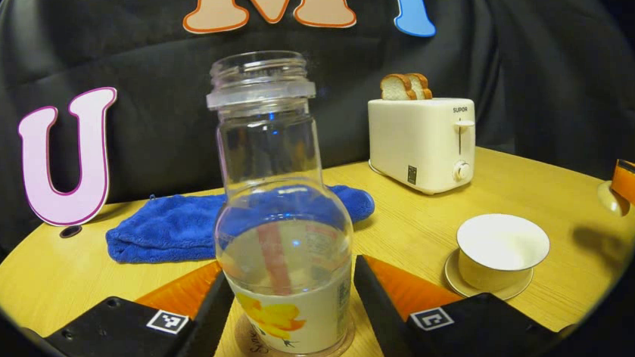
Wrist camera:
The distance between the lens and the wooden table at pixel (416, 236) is 11 inches.
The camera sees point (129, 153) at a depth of 15 inches.
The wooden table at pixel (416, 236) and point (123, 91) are 22 inches apart.
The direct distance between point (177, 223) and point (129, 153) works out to 10 inches.
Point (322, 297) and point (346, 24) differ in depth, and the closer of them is point (322, 297).
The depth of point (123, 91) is 13 inches.
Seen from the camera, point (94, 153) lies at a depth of 13 inches.
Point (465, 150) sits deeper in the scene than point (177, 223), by 3 inches.
